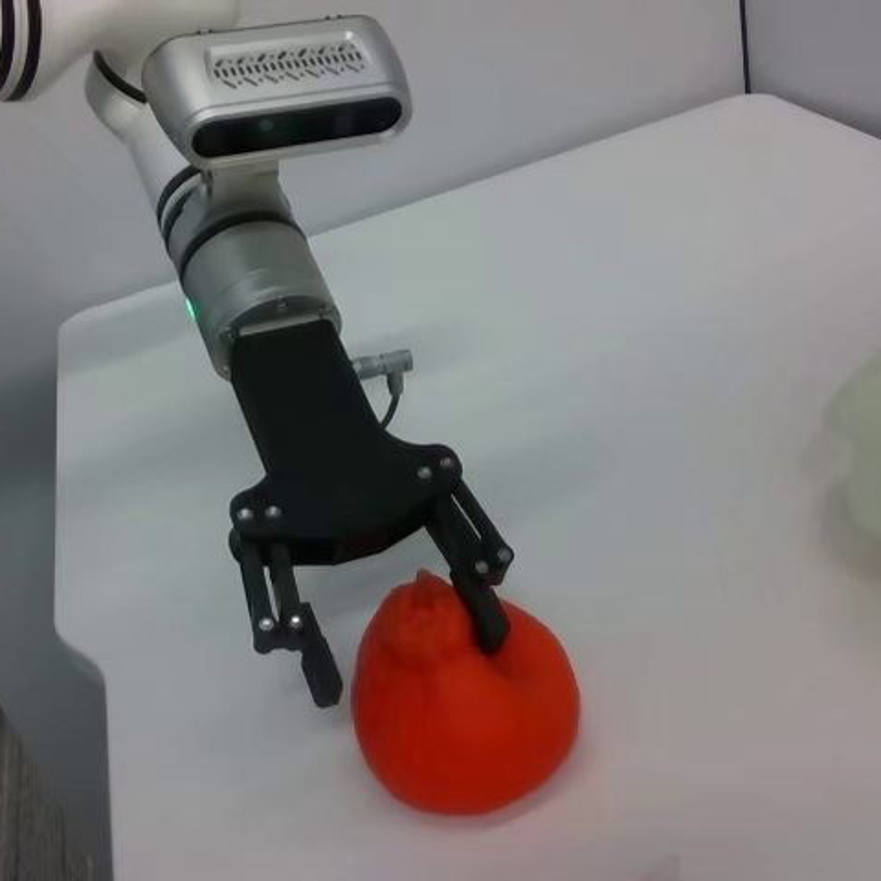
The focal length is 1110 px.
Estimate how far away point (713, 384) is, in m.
0.586
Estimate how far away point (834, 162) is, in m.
0.774
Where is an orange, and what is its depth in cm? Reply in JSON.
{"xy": [465, 705], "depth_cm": 37.4}
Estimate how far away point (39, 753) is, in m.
1.125
